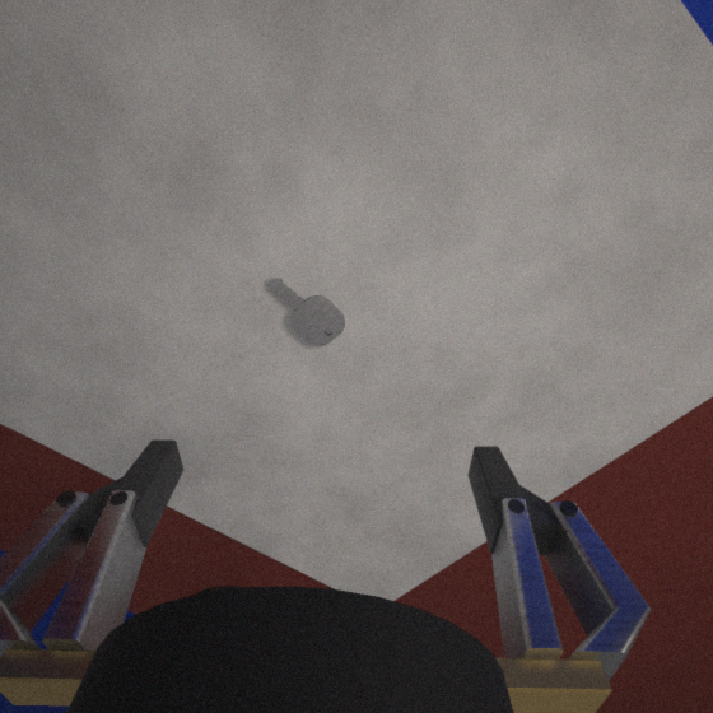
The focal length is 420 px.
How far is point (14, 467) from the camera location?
0.291 m

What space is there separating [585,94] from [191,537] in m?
0.362

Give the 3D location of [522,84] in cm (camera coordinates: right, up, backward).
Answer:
(6.6, 10.8, -16.7)

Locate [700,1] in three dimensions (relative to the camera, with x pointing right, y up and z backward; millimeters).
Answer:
(511, 526, -622)

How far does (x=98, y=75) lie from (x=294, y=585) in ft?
1.166

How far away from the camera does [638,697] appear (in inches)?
16.52

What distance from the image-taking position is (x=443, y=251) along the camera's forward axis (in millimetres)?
201

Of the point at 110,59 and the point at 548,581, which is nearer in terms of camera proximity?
the point at 110,59

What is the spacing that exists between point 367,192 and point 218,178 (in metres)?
0.067

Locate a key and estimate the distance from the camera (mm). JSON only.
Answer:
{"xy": [311, 315], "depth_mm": 218}

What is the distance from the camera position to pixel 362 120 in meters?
0.175

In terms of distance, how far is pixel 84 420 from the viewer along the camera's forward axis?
0.265 m

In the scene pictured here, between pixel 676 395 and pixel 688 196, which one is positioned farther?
pixel 676 395

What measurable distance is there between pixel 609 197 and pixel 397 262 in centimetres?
9.7

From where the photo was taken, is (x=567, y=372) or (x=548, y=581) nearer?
(x=567, y=372)

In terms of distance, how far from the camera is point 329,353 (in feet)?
0.763

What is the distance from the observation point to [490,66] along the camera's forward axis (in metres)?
0.164

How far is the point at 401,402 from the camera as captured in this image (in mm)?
248
